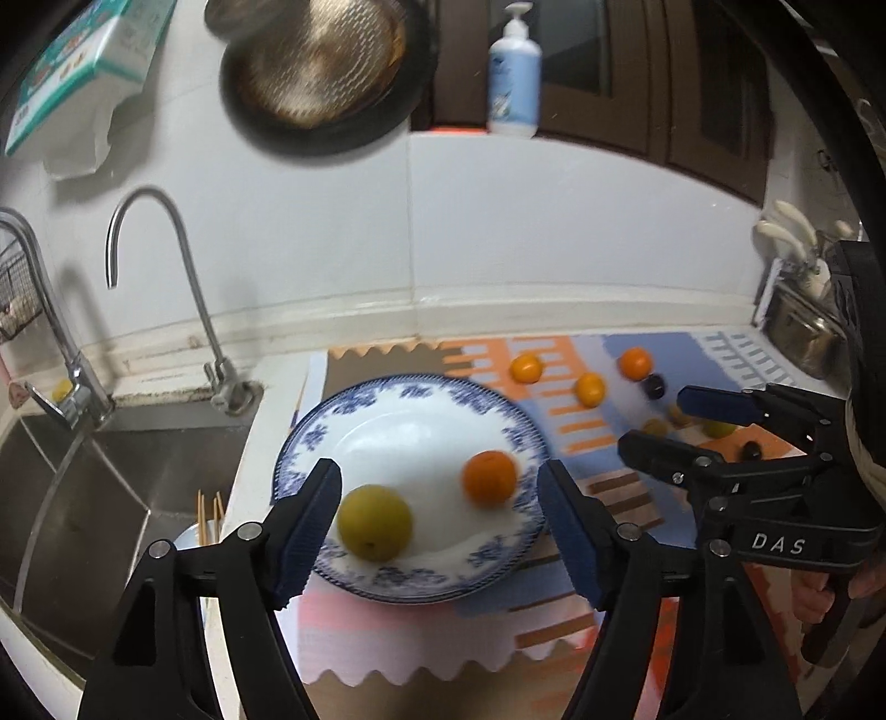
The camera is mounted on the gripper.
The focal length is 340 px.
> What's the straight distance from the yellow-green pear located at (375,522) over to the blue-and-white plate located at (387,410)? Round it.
roughly 14 centimeters
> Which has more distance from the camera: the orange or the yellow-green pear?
the orange
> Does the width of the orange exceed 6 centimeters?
no
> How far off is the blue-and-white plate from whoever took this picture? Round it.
roughly 31 centimeters
